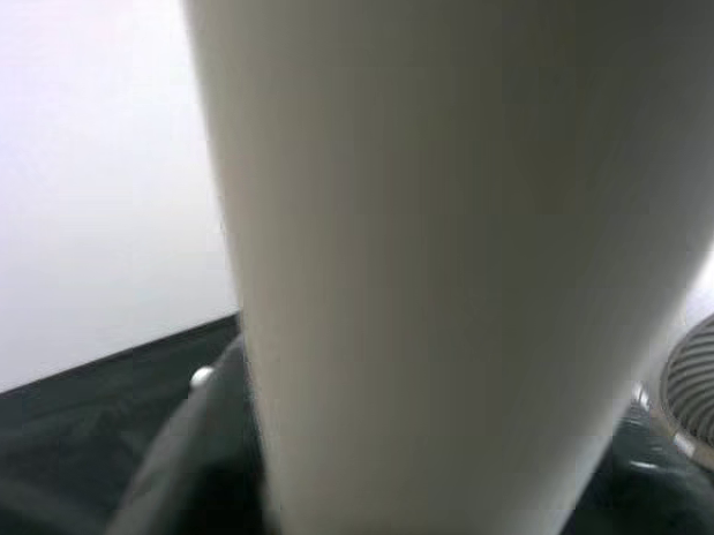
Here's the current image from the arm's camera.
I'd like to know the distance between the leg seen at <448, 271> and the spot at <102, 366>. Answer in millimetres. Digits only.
539
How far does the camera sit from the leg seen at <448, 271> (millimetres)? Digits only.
49
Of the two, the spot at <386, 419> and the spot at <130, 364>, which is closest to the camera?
spot at <386, 419>
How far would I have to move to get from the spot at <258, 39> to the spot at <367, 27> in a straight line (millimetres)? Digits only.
17
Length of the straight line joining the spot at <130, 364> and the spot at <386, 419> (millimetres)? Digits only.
519
